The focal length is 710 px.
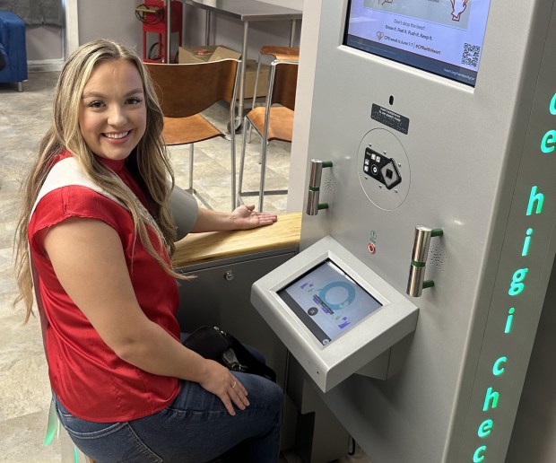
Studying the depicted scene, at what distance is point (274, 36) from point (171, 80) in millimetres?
2755

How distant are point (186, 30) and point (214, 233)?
18.2 ft

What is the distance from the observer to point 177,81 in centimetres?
302

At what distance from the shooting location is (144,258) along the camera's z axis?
1310 mm

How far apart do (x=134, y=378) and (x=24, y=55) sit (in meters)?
5.11

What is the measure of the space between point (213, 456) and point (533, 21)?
102cm

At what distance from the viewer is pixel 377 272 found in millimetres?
1339

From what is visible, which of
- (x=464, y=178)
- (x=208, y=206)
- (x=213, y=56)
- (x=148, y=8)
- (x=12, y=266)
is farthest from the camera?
(x=148, y=8)

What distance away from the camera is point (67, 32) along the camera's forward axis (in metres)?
6.58

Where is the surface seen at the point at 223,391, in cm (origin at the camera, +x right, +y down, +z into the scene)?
(-11, 31, 138)

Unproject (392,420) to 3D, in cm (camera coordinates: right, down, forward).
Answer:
(22, 37, 140)

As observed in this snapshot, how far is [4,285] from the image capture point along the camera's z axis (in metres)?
2.88

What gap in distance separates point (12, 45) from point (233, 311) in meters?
4.77

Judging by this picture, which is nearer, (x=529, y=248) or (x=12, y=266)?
(x=529, y=248)

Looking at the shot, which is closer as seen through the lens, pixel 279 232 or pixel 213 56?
pixel 279 232

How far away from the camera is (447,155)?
110 cm

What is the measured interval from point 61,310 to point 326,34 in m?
0.72

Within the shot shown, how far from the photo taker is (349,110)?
133 centimetres

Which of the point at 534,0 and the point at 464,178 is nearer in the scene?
the point at 534,0

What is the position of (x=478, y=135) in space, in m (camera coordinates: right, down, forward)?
(0.29, -0.14, 1.03)

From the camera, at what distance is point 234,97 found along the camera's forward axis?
321 cm

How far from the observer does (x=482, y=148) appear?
40.5 inches

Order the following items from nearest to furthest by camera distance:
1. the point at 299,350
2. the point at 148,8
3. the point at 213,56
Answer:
the point at 299,350, the point at 213,56, the point at 148,8
